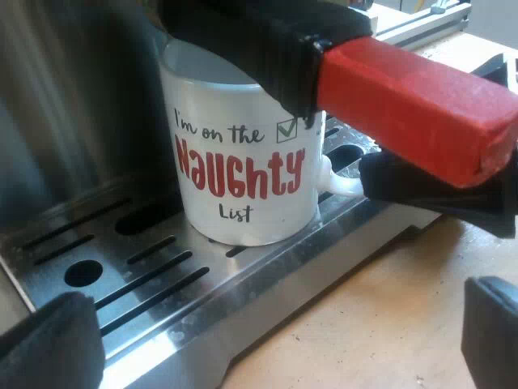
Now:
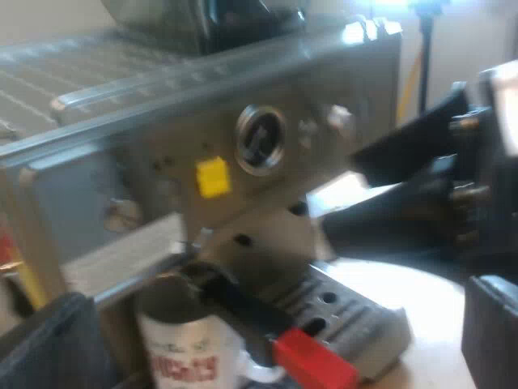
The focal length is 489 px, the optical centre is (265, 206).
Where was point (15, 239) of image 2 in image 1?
out of view
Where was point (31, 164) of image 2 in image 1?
out of view
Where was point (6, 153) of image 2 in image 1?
out of view
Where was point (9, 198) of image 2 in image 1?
out of view
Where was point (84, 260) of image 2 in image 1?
out of view
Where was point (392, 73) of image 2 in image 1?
out of view
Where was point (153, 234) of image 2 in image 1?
out of view
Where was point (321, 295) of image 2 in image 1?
hidden
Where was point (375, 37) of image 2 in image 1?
out of view
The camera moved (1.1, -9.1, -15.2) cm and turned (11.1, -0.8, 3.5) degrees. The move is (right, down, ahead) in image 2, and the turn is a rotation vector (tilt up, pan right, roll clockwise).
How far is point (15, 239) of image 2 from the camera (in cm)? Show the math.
In image 1: out of view, so can't triangulate
Depth by eye: about 23.2 cm
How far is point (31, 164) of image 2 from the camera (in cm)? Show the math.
In image 1: out of view, so can't triangulate
Depth by eye: about 22.0 cm
